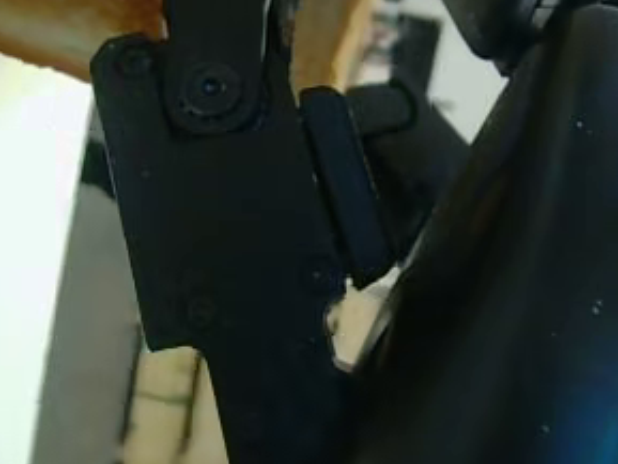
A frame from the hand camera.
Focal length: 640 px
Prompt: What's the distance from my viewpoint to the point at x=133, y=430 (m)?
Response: 2.692 m.

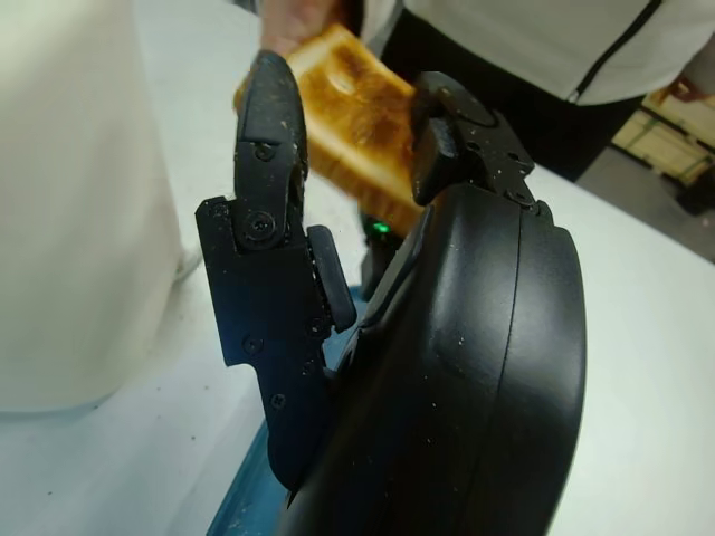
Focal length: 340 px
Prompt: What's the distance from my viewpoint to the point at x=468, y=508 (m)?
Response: 0.052 m.

